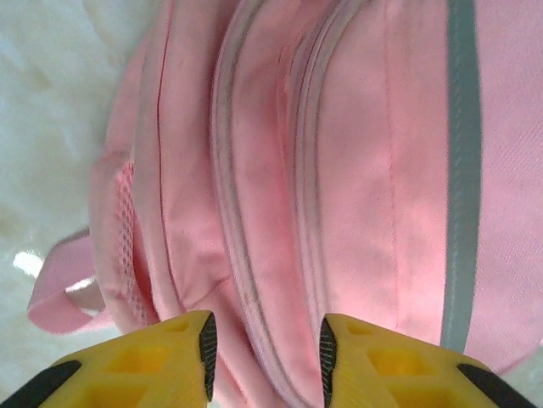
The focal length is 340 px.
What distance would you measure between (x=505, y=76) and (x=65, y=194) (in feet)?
0.730

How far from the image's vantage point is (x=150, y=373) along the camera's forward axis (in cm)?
7.2

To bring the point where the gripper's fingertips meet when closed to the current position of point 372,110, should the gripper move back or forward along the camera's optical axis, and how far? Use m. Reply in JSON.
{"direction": "forward", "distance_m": 0.042}

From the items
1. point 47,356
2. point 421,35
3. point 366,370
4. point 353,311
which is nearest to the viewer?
point 366,370

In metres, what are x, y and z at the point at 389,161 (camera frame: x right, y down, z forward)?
(0.052, -0.019, 0.140)

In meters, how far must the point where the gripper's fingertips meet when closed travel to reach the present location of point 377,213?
0.076

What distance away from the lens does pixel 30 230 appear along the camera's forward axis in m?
0.188

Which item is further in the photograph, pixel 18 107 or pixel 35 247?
pixel 35 247

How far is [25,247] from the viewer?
189 millimetres

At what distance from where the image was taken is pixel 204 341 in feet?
0.267

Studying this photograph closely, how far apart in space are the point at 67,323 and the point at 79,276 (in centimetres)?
3.2

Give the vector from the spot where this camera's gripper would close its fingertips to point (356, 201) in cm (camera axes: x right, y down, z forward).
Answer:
(3.8, -3.6, 5.0)

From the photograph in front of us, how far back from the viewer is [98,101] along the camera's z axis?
0.592 ft

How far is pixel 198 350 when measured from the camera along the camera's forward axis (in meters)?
0.076

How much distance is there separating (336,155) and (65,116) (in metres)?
0.144

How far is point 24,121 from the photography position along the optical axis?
171mm

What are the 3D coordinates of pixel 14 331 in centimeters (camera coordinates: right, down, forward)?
(-15.3, 7.6, 20.1)

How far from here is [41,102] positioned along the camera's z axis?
17.1 cm

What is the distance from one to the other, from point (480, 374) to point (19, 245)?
0.722 feet

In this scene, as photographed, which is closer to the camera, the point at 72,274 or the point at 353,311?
the point at 353,311

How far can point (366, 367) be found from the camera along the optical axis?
0.063 meters

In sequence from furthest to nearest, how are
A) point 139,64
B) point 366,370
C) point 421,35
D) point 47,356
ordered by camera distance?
point 47,356 > point 139,64 > point 421,35 > point 366,370

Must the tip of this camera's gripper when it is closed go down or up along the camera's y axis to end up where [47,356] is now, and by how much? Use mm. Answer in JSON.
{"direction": "down", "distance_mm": 62}

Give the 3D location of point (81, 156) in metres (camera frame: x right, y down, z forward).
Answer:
(-0.103, -0.028, 0.185)

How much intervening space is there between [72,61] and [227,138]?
3.93 inches

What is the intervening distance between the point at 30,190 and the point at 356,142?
17.4 cm
